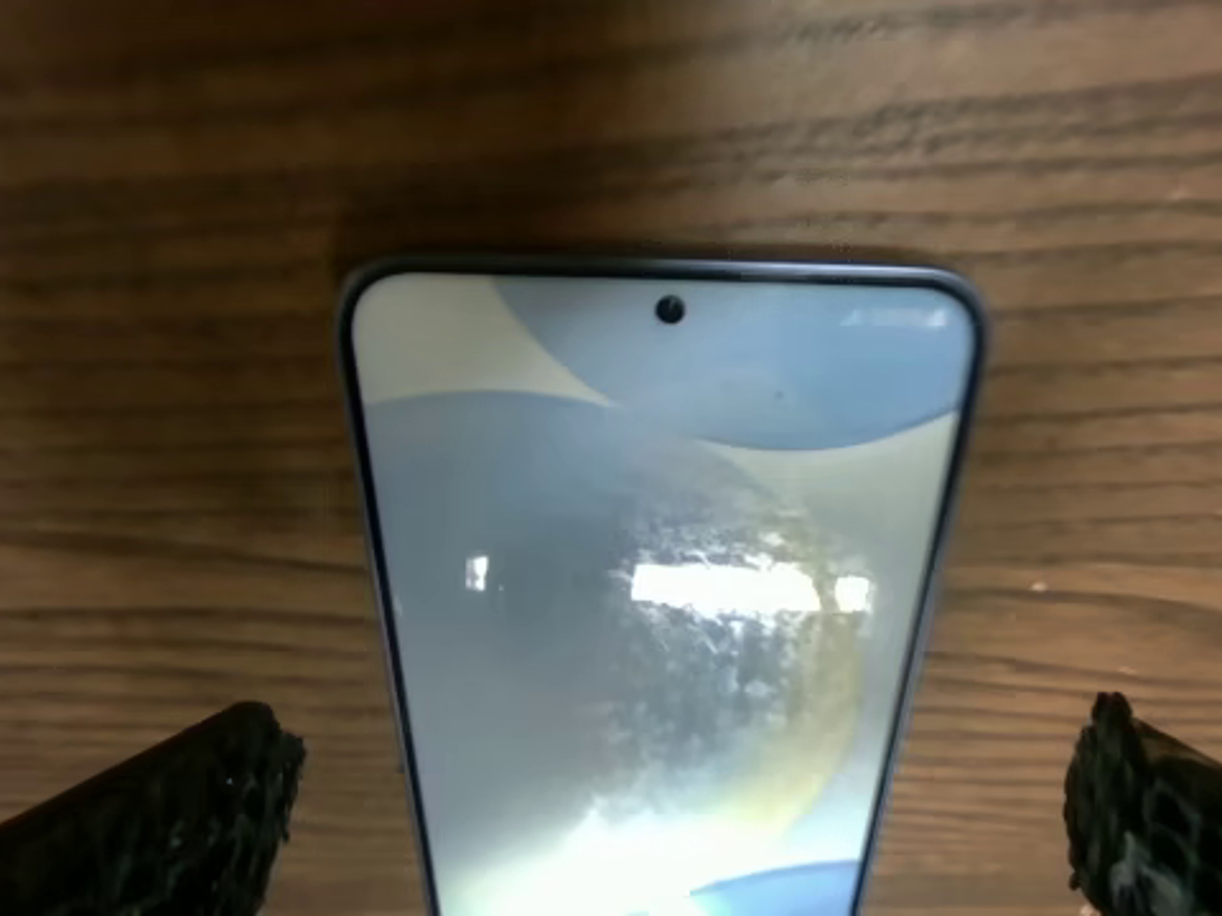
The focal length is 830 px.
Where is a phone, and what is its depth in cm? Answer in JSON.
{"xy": [658, 431], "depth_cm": 10.1}
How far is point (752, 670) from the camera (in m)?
0.12
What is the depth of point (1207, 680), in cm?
13.9
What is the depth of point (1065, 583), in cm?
12.7
